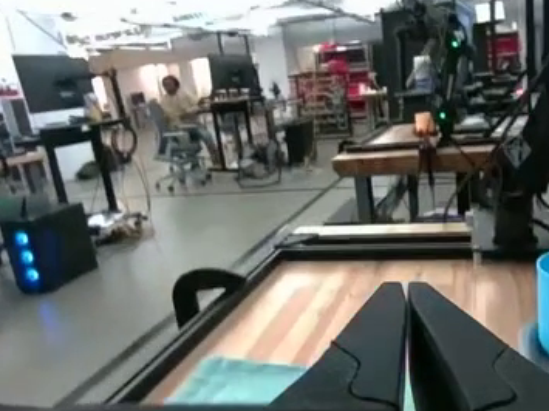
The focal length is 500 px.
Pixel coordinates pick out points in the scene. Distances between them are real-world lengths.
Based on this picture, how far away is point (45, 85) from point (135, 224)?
1.330 metres

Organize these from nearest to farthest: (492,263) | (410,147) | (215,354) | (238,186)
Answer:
1. (215,354)
2. (492,263)
3. (410,147)
4. (238,186)

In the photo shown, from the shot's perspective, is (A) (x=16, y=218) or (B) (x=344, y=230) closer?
(B) (x=344, y=230)

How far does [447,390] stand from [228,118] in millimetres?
5926

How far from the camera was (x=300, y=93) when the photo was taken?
223.13 inches

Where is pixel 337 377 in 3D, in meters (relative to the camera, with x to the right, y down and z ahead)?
(0.008, 0.022, 0.064)

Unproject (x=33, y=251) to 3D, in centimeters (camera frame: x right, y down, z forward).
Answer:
(-161.9, 31.9, 375.4)

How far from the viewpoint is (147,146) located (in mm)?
5954

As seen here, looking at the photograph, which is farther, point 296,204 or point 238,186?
point 238,186

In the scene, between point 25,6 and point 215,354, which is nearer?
point 215,354

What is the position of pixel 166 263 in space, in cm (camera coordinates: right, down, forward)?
(-77.9, 43.5, 390.7)

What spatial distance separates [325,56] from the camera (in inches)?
216.04

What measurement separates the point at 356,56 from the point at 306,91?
0.670 metres

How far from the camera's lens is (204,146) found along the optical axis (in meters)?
5.923

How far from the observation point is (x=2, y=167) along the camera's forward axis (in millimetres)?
3765

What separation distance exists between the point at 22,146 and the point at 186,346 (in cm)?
392.2

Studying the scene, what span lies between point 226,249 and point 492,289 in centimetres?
336.6

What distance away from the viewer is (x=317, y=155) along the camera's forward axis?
5822 millimetres

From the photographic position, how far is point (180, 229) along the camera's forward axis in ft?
15.452

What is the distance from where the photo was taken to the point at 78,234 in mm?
4028

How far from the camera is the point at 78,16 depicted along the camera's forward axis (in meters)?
5.660

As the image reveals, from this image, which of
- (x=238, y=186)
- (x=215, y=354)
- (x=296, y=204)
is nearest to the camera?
(x=215, y=354)

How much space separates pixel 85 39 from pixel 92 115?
1.508 meters
